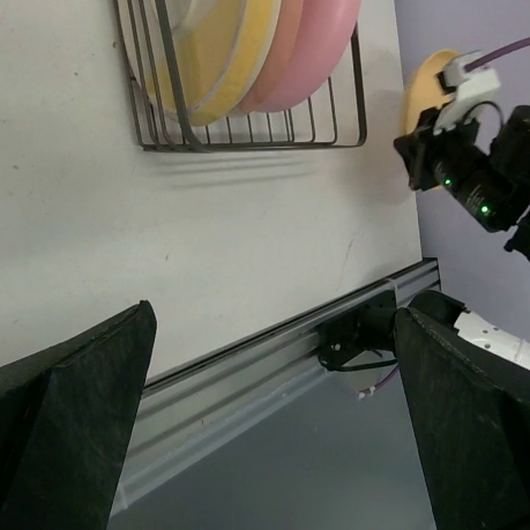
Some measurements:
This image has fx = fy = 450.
the plate at <222, 20> offset from gripper (L/R) (m; use signs: + is left) = +0.041
remaining stroke from the gripper tips to the plate at <222, 20> (m) = 0.215
